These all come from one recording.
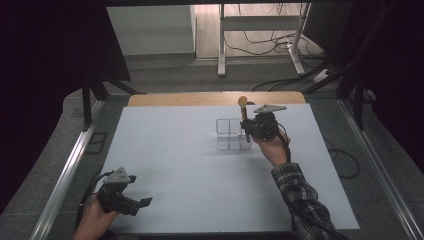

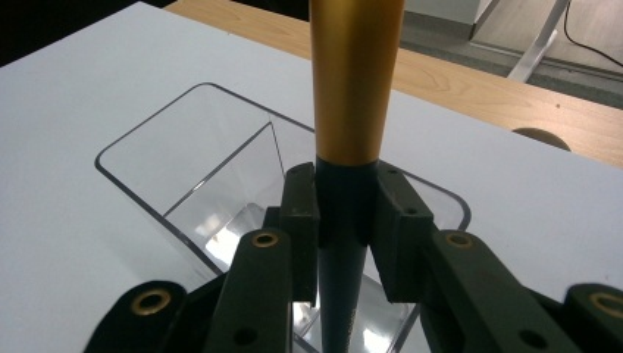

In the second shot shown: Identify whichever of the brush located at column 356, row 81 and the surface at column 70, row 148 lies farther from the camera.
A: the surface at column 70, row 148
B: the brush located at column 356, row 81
A
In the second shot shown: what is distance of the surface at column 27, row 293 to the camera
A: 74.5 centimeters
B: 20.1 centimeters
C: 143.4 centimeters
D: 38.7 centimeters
B
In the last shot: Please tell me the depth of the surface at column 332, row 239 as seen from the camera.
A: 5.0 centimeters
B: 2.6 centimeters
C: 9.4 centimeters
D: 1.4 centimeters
C
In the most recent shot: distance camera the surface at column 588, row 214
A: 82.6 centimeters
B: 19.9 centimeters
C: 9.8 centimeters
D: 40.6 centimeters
B
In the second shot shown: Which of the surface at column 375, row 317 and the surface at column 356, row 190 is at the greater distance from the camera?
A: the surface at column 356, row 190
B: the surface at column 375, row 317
B
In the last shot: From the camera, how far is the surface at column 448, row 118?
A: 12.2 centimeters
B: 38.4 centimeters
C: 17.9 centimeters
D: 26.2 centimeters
D
